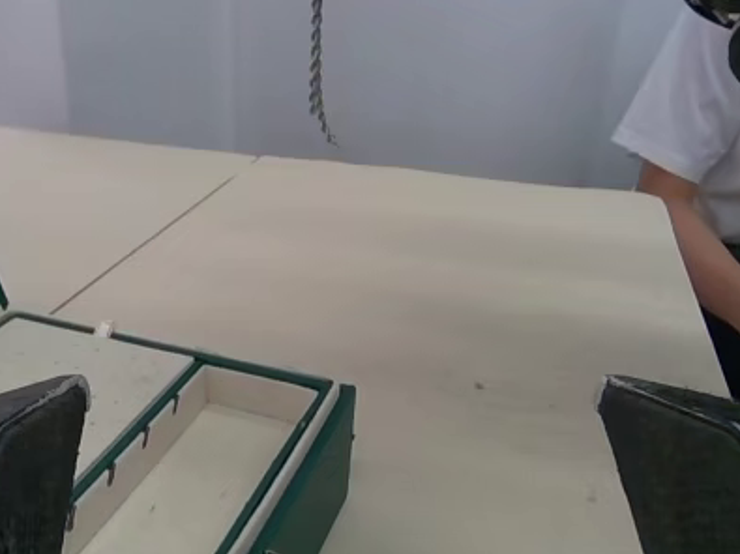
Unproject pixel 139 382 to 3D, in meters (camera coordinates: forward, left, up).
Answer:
(0.271, 0.088, -0.040)

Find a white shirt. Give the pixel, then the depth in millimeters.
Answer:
[729, 126], 857 millimeters

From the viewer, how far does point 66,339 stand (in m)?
0.297

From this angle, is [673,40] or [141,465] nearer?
[141,465]

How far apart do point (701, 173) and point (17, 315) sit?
773mm

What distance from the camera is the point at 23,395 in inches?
3.31

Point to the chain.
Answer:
(317, 62)

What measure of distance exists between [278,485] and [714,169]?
2.615 ft

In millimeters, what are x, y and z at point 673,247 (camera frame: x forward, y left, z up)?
(652, -251, 23)

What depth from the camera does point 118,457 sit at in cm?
23.2

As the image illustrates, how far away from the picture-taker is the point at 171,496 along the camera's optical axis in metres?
0.233

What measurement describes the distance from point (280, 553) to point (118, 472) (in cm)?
5.9

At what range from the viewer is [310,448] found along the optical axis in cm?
24.8

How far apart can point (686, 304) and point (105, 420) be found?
39.1 cm

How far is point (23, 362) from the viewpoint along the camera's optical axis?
27.8 centimetres

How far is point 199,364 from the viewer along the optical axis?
287 millimetres

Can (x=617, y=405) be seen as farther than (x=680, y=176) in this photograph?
No

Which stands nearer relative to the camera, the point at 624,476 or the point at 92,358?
the point at 624,476

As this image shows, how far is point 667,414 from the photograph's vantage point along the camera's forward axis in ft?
0.287
